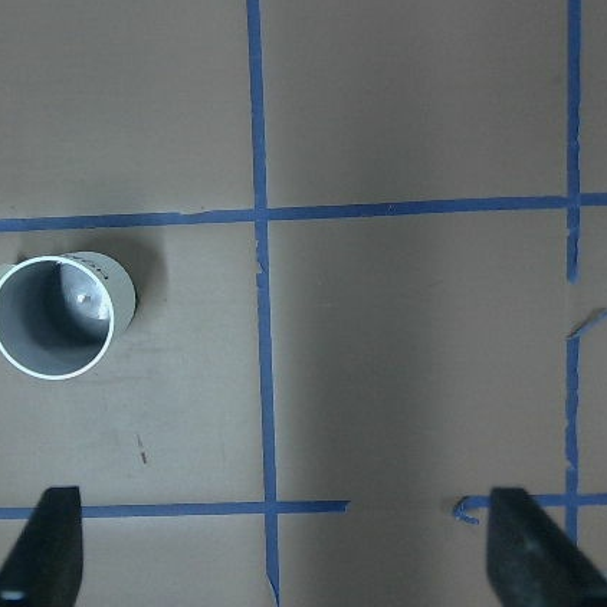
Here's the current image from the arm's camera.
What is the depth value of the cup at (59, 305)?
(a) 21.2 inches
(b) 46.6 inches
a

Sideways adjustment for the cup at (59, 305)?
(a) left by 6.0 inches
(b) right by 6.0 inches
a

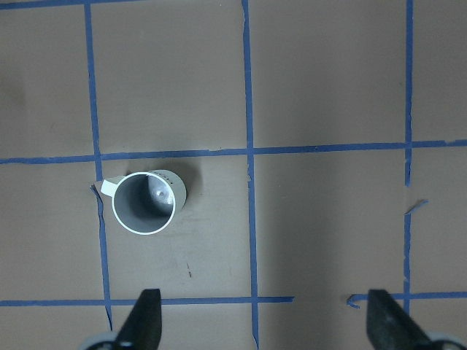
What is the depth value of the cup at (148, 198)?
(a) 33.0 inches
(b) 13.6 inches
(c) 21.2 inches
c

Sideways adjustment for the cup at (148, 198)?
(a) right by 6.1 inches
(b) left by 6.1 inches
b

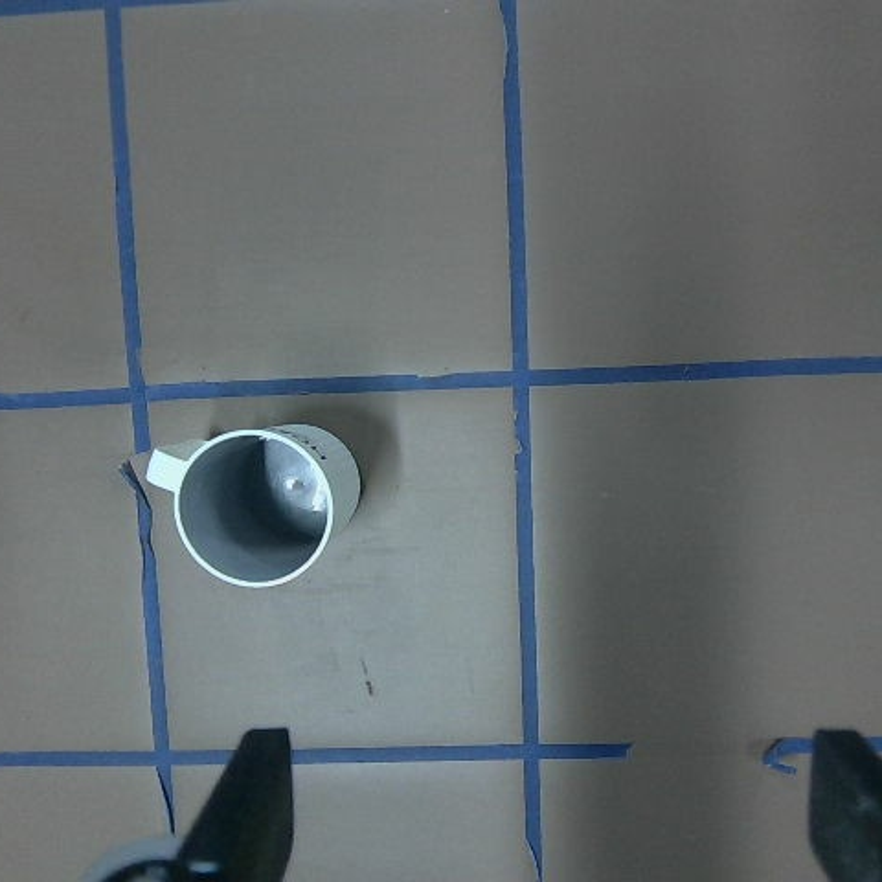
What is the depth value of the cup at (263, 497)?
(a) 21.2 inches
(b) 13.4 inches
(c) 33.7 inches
a

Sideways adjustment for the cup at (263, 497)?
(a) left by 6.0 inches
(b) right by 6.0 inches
a

